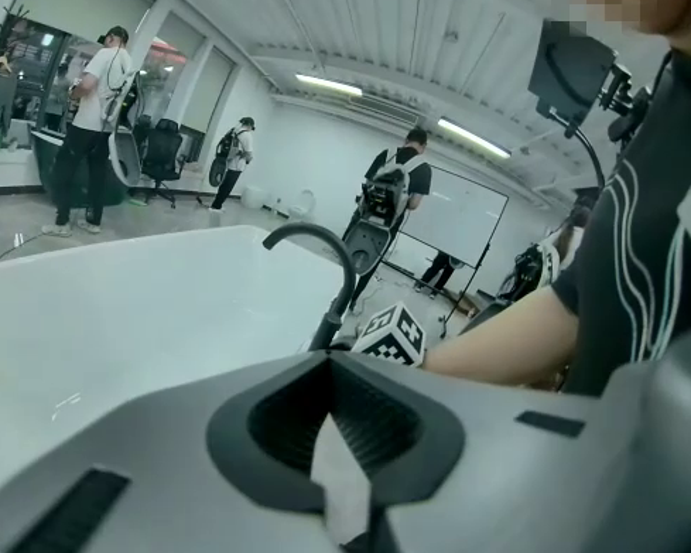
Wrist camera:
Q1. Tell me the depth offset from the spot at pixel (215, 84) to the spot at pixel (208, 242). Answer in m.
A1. -1.41

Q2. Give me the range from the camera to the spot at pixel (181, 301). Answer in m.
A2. 0.78

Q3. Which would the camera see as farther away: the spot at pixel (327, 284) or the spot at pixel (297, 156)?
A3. spot at pixel (297, 156)

